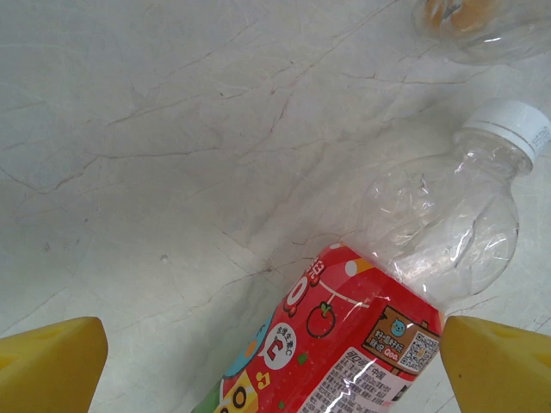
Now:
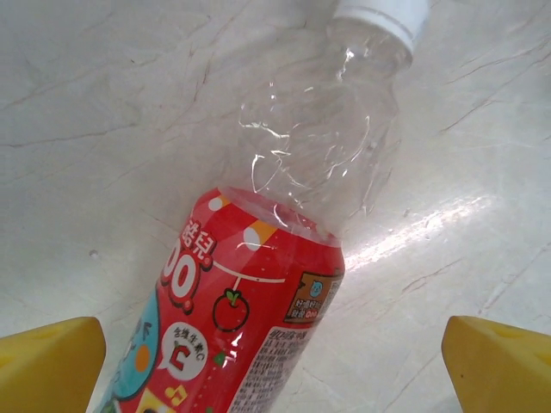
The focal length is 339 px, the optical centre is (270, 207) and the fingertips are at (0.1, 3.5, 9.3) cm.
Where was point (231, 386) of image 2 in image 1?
[304, 389]
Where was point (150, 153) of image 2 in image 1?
[226, 174]
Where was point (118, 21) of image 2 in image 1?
[213, 60]
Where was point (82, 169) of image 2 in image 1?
[165, 182]
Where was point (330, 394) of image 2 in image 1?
out of view
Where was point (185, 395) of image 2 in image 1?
[268, 382]
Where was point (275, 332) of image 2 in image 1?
[352, 353]
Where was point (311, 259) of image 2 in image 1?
[397, 298]
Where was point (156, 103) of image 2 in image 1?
[236, 131]
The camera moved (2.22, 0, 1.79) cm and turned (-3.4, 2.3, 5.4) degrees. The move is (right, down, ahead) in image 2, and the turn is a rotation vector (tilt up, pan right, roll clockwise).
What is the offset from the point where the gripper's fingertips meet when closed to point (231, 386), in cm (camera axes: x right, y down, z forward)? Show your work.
Match in image 1: (304, 389)
Lens distortion: small
With the camera's turn undone = (304, 389) rotated by (3.4, -2.3, -5.4) degrees = (305, 360)
Parallax in x = 305 - 231 = 74 px
Pixels from centre = 305 - 270 = 35 px
Depth = (focal length · move right - pixels from centre · move ahead) / parallax = (339 · 2.22 - 35 · 1.79) / 74 = (752.58 - 62.65) / 74 = 689.93 / 74 = 9.3 cm
Right of the camera = (x - centre x) · depth / focal length = (231 - 270) · 9.3 / 339 = -1.1 cm
Down from the camera = (y - centre y) · depth / focal length = (386 - 207) · 9.3 / 339 = 4.9 cm
From the fingertips = (right, down, depth) - fingertips = (-1.1, 4.9, 9.3) - (0.1, 3.5, 9.3) = (-1.2, 1.4, 0.0) cm
Between the fingers? maybe
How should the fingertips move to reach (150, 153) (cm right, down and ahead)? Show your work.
Match in image 1: (226, 174)
Lens distortion: small
With the camera's turn undone = (226, 174) rotated by (3.4, -2.3, -5.4) degrees = (208, 158)
Parallax in x = 208 - 150 = 58 px
Pixels from centre = 208 - 270 = -62 px
Depth = (focal length · move right - pixels from centre · move ahead) / parallax = (339 · 2.22 - (-62) · 1.79) / 58 = (752.58 - (-110.98)) / 58 = 863.56 / 58 = 14.9 cm
Right of the camera = (x - centre x) · depth / focal length = (150 - 270) · 14.9 / 339 = -5.3 cm
Down from the camera = (y - centre y) · depth / focal length = (153 - 207) · 14.9 / 339 = -2.4 cm
From the fingertips = (right, down, depth) - fingertips = (-5.3, -2.4, 14.9) - (0.1, 3.5, 9.3) = (-5.4, -5.9, 5.6) cm
Between the fingers? no
